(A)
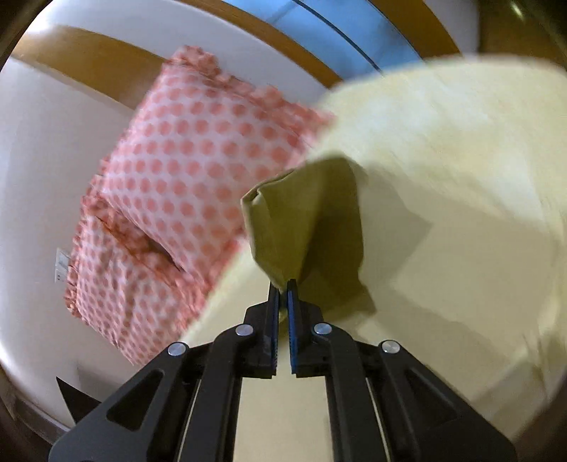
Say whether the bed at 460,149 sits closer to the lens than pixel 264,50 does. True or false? True.
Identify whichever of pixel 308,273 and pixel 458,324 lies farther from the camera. pixel 308,273
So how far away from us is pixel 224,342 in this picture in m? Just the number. 0.066
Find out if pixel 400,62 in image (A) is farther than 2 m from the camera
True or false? False.
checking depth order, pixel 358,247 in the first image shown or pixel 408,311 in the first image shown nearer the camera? pixel 408,311 in the first image shown
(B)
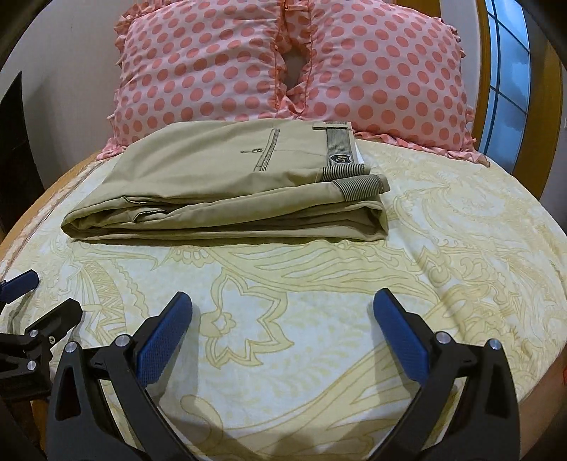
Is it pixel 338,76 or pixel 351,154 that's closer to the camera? pixel 351,154
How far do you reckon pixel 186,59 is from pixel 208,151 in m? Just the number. 0.291
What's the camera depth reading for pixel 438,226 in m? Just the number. 0.159
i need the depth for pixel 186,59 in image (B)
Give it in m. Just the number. 0.313
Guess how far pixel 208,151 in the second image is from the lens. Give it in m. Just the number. 0.241
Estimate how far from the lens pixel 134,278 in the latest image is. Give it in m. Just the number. 0.125
